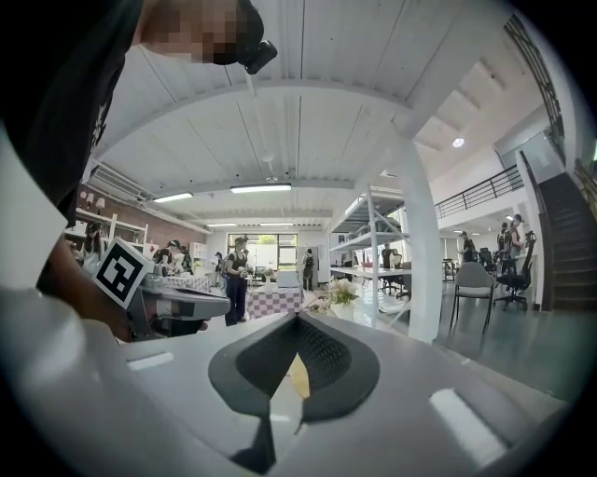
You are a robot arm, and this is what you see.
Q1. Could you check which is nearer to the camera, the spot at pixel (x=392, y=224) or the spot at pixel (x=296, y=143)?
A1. The spot at pixel (x=392, y=224)

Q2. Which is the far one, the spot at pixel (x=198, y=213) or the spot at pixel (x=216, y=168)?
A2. The spot at pixel (x=198, y=213)

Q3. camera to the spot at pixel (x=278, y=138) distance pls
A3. Roughly 5.8 feet

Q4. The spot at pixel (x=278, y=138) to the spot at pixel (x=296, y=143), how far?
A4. Roughly 0.9 feet

